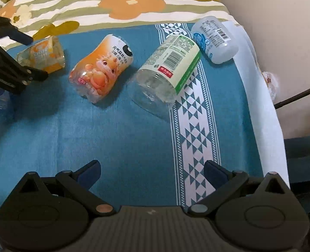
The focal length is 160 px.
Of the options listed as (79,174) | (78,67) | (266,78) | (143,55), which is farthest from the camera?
(266,78)

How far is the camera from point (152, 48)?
0.26 meters

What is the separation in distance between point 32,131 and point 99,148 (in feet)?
0.39

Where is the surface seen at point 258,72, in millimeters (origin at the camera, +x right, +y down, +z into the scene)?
(162, -82, 205)

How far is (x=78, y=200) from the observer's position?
6.1 cm

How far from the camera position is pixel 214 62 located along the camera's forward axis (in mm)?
251

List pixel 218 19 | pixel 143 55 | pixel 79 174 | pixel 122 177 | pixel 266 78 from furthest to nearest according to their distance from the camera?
pixel 266 78 > pixel 218 19 > pixel 143 55 > pixel 122 177 > pixel 79 174

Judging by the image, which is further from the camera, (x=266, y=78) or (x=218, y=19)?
(x=266, y=78)

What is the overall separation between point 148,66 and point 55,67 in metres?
0.15

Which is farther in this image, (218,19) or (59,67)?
(218,19)

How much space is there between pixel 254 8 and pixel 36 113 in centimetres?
98.2

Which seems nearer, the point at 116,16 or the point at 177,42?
the point at 177,42

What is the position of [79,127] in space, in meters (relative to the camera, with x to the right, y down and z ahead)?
(-0.107, 0.002, 0.210)

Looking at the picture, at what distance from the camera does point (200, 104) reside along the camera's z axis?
23.8cm

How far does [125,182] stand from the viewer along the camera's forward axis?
197 millimetres

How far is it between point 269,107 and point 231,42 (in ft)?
0.39

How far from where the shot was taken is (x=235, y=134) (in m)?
0.23

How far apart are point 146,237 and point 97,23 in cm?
65.9

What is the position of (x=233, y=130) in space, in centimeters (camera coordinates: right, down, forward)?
(12.3, 0.7, 23.1)

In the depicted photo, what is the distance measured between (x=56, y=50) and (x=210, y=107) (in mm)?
253

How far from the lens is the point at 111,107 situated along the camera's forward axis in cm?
22.2

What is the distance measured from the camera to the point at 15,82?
0.13 meters

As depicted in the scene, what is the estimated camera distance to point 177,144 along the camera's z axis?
21.8 cm
